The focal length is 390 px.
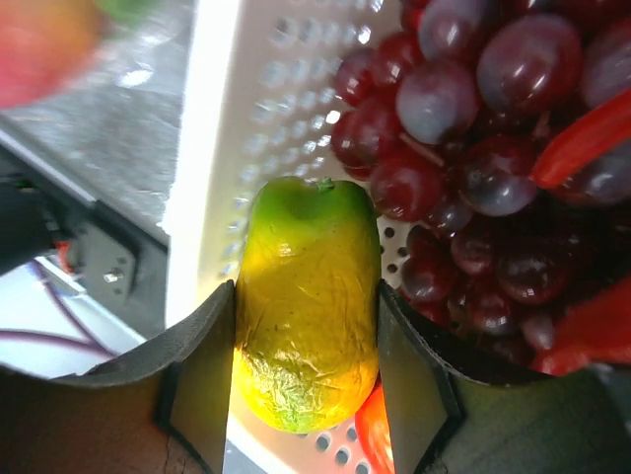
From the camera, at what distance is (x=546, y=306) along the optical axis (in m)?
0.12

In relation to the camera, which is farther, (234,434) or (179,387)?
(234,434)

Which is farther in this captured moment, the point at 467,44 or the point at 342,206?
the point at 342,206

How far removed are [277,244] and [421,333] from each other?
55mm

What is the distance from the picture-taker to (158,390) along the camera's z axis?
0.06 m

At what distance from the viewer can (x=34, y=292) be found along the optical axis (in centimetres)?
40.9

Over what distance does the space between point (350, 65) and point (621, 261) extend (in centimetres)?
10.1

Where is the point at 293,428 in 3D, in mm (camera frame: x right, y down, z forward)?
(-7, 64, 129)

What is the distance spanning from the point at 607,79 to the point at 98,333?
431mm

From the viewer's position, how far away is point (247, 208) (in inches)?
5.53

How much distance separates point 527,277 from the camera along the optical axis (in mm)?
116

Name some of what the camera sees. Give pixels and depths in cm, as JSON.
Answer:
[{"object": "yellow-green fruit", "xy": [306, 336], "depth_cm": 12.2}]

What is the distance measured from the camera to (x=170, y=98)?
8.46 inches

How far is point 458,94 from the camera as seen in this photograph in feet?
0.29

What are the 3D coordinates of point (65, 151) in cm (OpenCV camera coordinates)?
(-18.0, -6.3, 27.8)

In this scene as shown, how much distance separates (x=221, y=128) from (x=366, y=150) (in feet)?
0.14

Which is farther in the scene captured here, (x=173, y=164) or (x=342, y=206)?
(x=173, y=164)

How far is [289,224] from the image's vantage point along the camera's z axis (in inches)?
4.98
